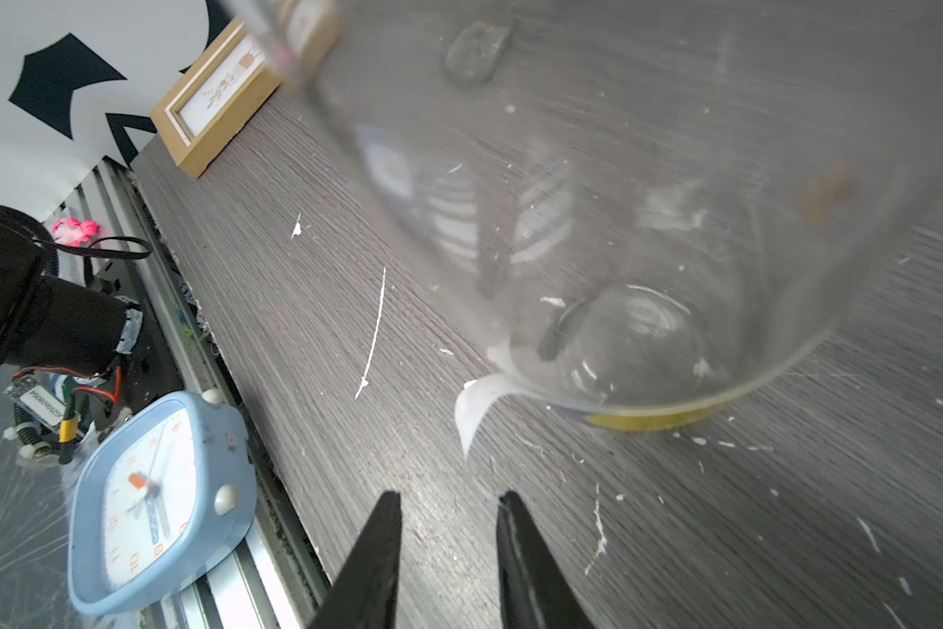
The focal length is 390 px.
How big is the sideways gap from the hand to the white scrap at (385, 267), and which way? left: 1.9 inches
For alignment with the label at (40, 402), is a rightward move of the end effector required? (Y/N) N
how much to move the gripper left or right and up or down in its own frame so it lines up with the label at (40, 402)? left: 12.5 inches / down: 4.6 inches
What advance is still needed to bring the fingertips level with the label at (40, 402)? 6.3 inches
